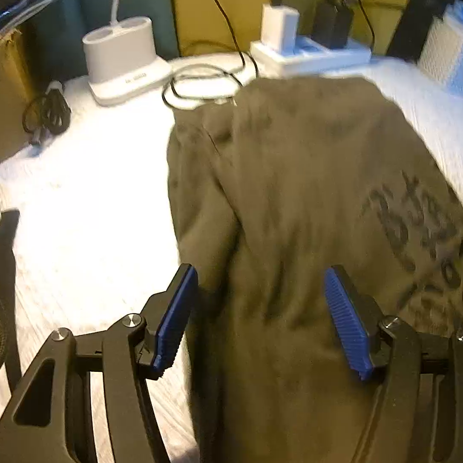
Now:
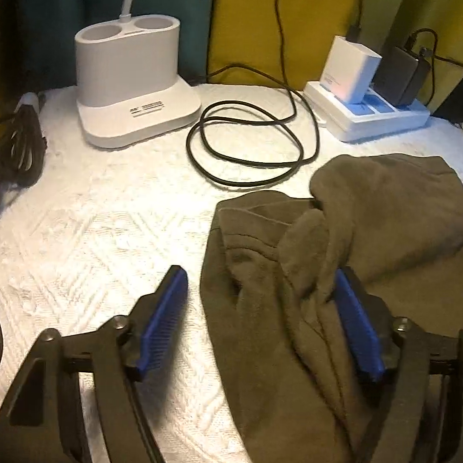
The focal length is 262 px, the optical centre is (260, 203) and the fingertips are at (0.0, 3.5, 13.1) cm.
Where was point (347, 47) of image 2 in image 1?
[271, 11]
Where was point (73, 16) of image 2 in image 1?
[78, 27]
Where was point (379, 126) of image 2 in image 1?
[313, 65]
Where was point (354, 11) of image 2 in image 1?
out of view
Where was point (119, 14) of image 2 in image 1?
[109, 21]
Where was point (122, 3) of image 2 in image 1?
[110, 14]
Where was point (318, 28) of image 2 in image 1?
[251, 3]
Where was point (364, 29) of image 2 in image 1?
out of view
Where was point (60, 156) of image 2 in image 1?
[81, 115]
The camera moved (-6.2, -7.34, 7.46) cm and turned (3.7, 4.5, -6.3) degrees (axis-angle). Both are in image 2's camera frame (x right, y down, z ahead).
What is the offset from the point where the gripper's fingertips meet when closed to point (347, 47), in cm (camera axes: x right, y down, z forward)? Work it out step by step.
Same point in image 1: (271, 11)
Lens distortion: too large to triangulate
Estimated depth ~ 19.9 cm
Right of the camera ~ 8.0 cm
Down from the camera ~ -14.3 cm
From the fingertips = (right, down, depth) - fingertips = (8.0, -14.3, 19.9) - (0.0, 3.5, 13.1) = (8.0, -17.8, 6.8) cm
Between the fingers? no
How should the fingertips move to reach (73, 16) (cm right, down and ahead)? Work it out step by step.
Same point in image 1: (78, 27)
Lens distortion: too large to triangulate
Estimated depth ~ 13.6 cm
Right of the camera ~ -16.0 cm
Down from the camera ~ -16.0 cm
From the fingertips = (right, down, depth) - fingertips = (-16.0, -16.0, 13.6) - (0.0, 3.5, 13.1) = (-16.0, -19.5, 0.5) cm
Between the fingers? no
